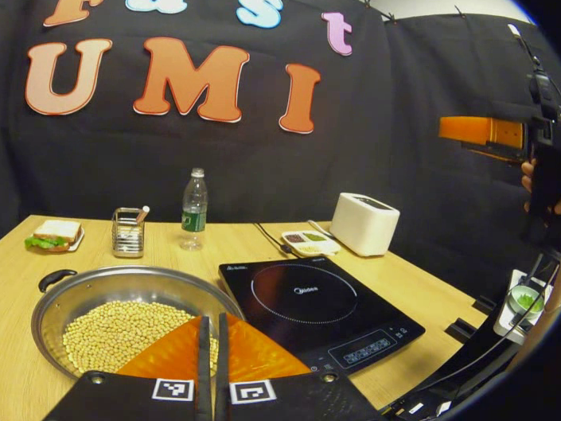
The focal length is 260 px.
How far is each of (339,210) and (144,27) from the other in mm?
968

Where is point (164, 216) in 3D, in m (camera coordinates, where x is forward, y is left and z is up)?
(0.849, 0.416, -0.028)

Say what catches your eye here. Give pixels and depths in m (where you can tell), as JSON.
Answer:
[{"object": "induction cooktop", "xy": [320, 309], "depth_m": 0.405}, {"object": "white toaster", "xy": [366, 223], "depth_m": 0.708}, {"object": "dark pot handle", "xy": [56, 278]}]

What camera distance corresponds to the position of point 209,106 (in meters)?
0.768

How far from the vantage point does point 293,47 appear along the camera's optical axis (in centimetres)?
79.6

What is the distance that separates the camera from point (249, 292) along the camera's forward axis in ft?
1.379

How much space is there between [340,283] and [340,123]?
30.91 inches

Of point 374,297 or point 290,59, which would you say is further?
point 290,59

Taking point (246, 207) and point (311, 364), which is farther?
point (246, 207)

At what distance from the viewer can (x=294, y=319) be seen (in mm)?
370

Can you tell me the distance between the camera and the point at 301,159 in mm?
997

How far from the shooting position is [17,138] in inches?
18.65

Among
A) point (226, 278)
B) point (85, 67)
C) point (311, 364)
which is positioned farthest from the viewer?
point (85, 67)

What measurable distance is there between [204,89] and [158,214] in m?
0.533

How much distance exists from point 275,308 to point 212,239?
1.282 ft

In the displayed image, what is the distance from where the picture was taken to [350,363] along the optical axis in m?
0.286

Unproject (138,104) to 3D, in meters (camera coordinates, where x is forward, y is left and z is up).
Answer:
(0.660, 0.440, 0.392)

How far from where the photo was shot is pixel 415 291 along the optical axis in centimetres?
57.2
